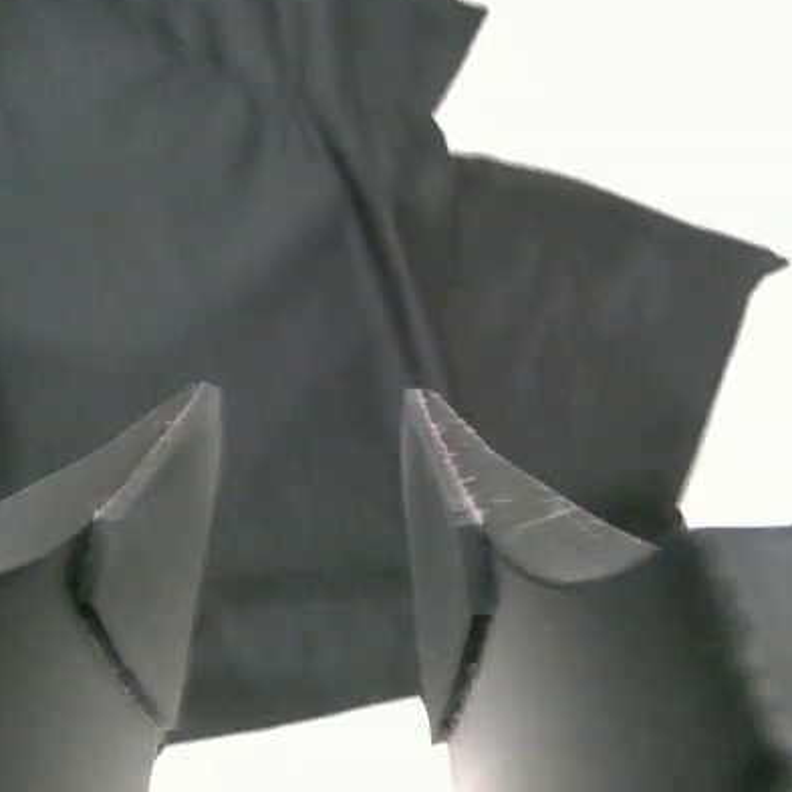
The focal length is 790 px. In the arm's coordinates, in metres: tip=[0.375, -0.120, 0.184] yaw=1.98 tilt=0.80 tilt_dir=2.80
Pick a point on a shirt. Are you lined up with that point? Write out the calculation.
Shirt: pixel (250, 168)
Going straight down, the gripper lands at: (49, 235)
Error right in the image ~ 0.081 m
Error up in the image ~ 0.017 m
Image right, in the arm's axes = (cos(yaw), sin(yaw)) = (cos(1.98), sin(1.98)) = (-0.398, 0.917)
Image up, in the arm's axes = (-sin(yaw), cos(yaw)) = (-0.917, -0.398)
Move = error right * image right + error up * image up = 0.081 * (-0.398, 0.917) + 0.017 * (-0.917, -0.398) = (-0.048, 0.068) m
New position = tip + move = (0.375, -0.120) + (-0.048, 0.068) = (0.327, -0.052) m
Distance to move = sqrt((-0.048)**2 + 0.068**2) = 0.083 m
Lined up (within 0.02 m)? 0.083 >= 0.02, so no
